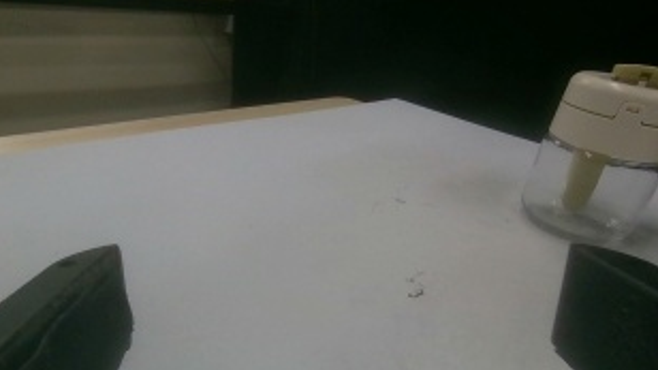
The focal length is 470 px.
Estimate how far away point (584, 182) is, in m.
0.333
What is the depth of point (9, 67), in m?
1.425
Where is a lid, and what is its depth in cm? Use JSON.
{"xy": [622, 112], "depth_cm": 30.8}
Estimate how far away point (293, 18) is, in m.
1.378
